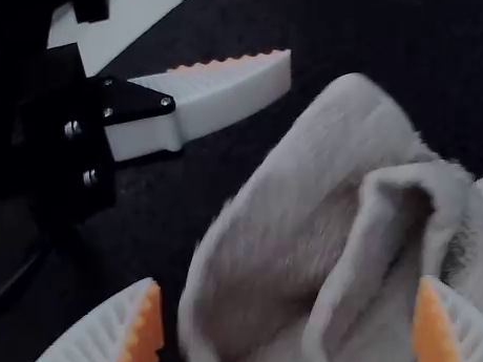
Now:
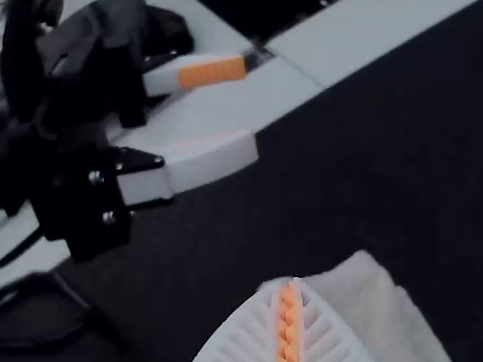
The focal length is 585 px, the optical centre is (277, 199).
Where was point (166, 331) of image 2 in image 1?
[134, 239]
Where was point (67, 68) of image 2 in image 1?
moved
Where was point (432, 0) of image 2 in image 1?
out of view
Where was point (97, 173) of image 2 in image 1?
moved
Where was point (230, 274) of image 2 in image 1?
[222, 145]
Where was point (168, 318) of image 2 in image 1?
[137, 219]
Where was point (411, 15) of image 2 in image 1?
out of view
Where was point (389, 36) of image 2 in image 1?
out of view
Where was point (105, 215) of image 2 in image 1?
moved
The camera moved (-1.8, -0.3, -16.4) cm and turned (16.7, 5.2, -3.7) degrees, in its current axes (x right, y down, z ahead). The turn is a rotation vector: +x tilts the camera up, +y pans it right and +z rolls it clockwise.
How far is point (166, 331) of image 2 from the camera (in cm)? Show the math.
Same point in image 1: (134, 239)
Lens distortion: too large to triangulate
Depth ≈ 43.4 cm
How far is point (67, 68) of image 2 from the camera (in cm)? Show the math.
Same point in image 1: it moved, so can't triangulate
Depth ≈ 27.2 cm
